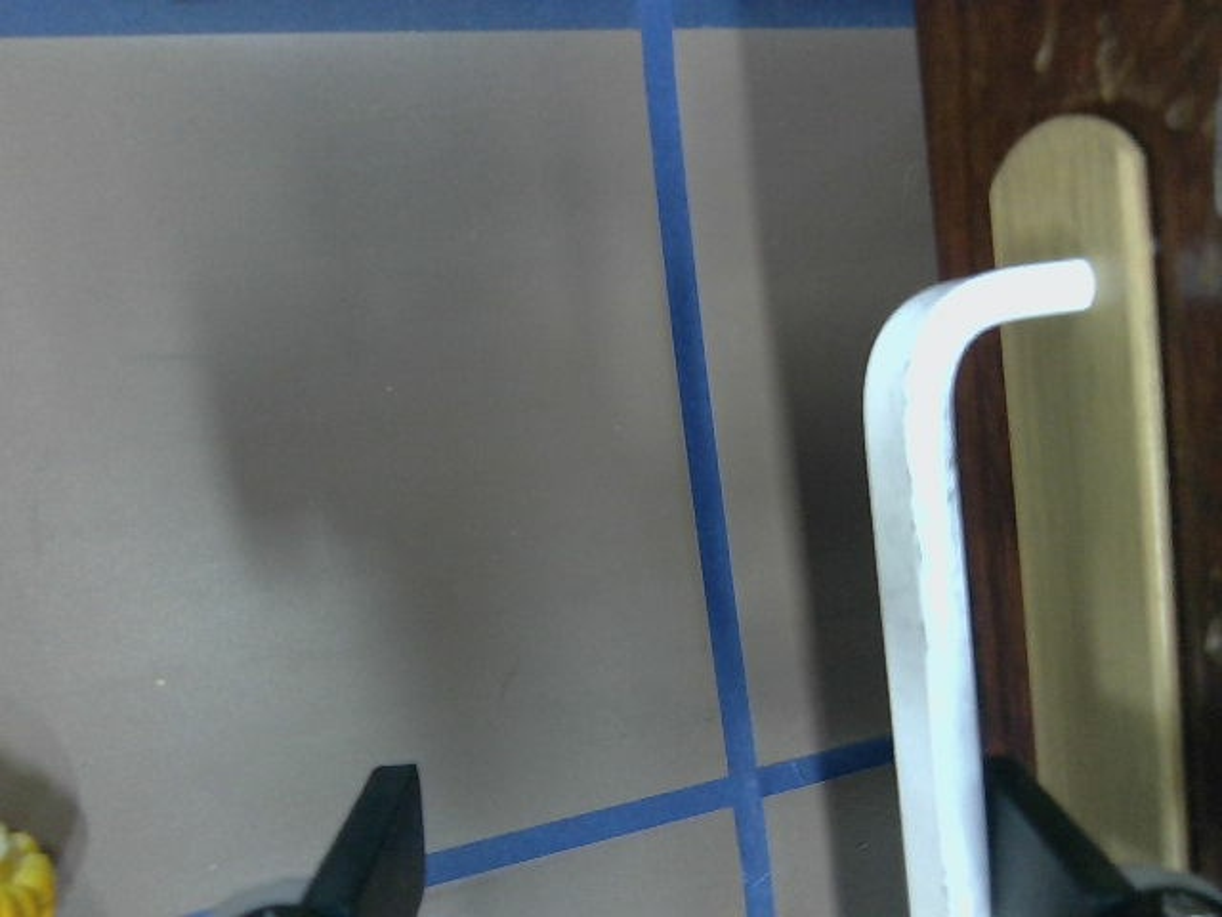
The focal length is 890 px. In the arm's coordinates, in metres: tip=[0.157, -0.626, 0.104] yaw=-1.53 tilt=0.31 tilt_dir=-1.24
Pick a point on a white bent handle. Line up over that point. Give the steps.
White bent handle: pixel (927, 575)
Spot straight below the gripper: (552, 647)
Offset right in the picture ≈ 0.021 m
Offset up in the picture ≈ 0.042 m
Picture right, in the arm's axes = (cos(yaw), sin(yaw)) = (cos(-1.53), sin(-1.53)) = (0.041, -0.999)
Picture up, in the arm's axes = (-sin(yaw), cos(yaw)) = (0.999, 0.041)
Move = offset right × picture right + offset up × picture up = 0.021 × (0.041, -0.999) + 0.042 × (0.999, 0.041) = (0.043, -0.019) m
Goal = tip + move = (0.157, -0.626) + (0.043, -0.019) = (0.200, -0.645) m
Length of the move = √(0.043² + (-0.019)²) = 0.047 m
Lined up already (within 0.02 m)? 0.047 ≥ 0.02, so no
